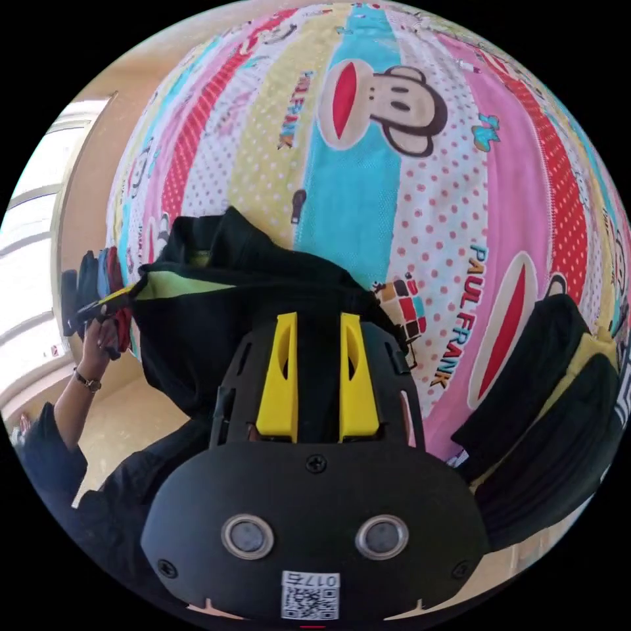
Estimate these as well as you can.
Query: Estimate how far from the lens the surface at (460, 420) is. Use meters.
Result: 0.194 m.
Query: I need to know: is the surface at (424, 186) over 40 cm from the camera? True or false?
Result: False.
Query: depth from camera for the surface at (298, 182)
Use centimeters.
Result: 18.7 cm.
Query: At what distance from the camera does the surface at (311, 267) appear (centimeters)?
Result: 20.0 cm.
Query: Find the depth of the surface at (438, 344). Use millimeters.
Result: 191 mm.
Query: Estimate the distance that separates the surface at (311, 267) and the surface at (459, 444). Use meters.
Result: 0.333 m.
